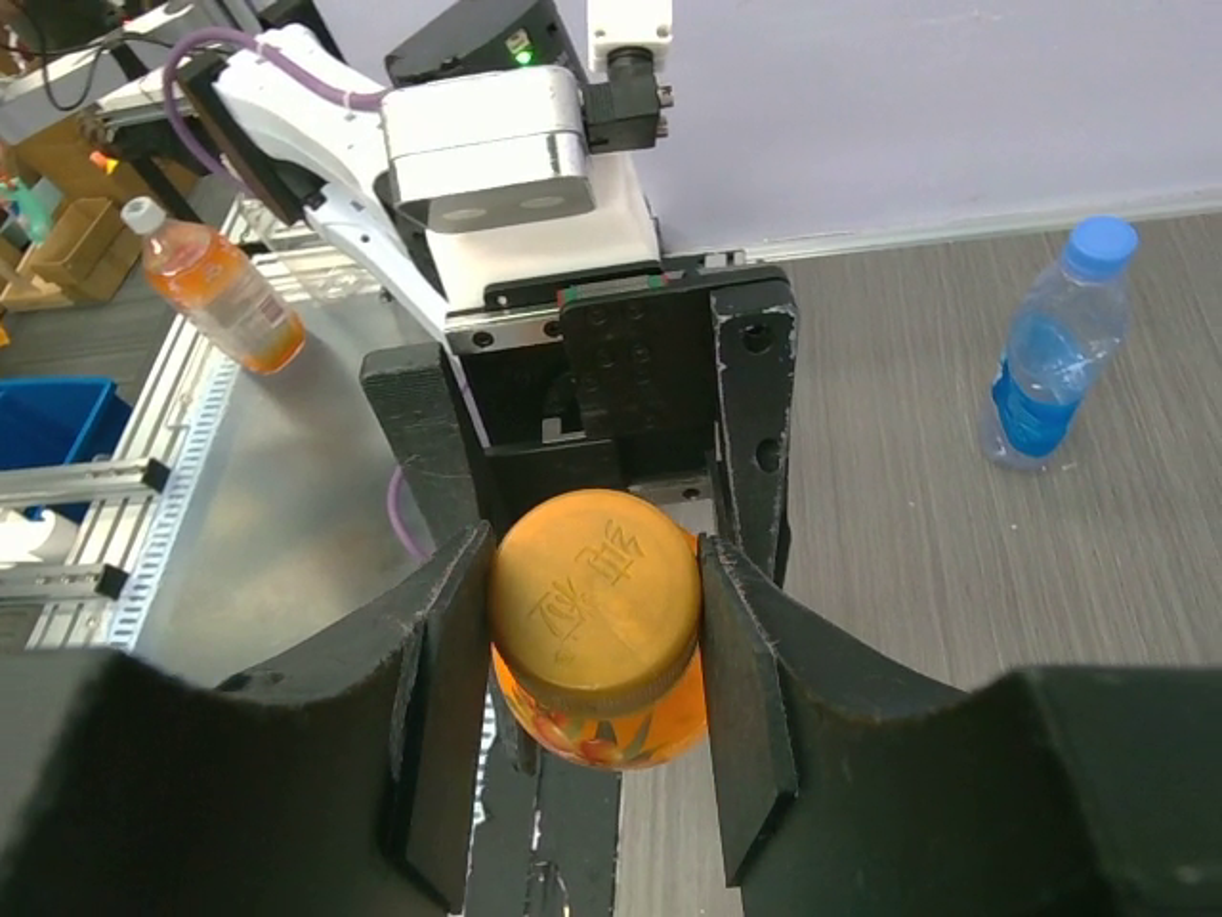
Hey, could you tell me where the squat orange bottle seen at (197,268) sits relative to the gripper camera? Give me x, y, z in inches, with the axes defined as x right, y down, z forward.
[-15.3, -7.0, 27.3]
